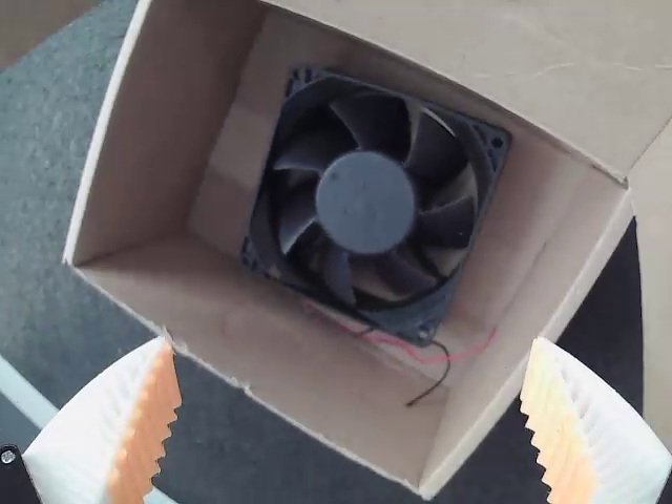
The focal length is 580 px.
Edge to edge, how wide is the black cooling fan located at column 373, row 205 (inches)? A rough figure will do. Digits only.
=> 4
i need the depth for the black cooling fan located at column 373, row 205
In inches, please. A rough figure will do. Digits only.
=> 9
